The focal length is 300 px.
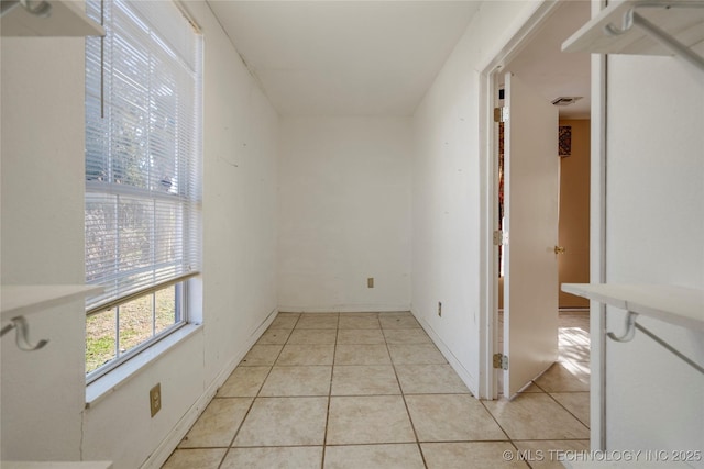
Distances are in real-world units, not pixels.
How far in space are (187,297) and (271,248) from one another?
168 centimetres

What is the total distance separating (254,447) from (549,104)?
2814 mm

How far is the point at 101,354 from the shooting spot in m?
1.18

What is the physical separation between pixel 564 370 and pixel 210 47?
11.0ft

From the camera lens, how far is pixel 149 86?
1.32 meters

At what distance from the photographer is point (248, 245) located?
2.56m

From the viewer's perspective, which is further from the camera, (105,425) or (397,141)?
(397,141)

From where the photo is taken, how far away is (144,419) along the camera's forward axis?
1.27 metres

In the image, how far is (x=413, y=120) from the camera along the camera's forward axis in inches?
147

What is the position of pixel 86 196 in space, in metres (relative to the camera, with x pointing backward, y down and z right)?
(-1.02, -0.13, -0.90)

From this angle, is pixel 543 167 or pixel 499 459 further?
pixel 543 167

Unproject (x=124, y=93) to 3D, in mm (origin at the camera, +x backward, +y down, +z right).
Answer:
(-1164, -549, -885)

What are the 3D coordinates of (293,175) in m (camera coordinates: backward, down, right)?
(-3.76, -0.75, -0.74)

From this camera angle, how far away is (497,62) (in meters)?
1.71

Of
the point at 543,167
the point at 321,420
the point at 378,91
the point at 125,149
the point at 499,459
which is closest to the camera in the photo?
the point at 125,149

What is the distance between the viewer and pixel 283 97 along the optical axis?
3.19m

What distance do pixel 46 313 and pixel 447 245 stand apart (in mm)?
2323

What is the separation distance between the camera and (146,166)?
1327 mm

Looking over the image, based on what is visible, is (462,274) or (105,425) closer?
(105,425)

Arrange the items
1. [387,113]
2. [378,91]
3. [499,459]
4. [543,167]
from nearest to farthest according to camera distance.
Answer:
[499,459] < [543,167] < [378,91] < [387,113]

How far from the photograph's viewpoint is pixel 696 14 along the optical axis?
62 cm

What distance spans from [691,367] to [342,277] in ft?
10.4

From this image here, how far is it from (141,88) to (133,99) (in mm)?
82
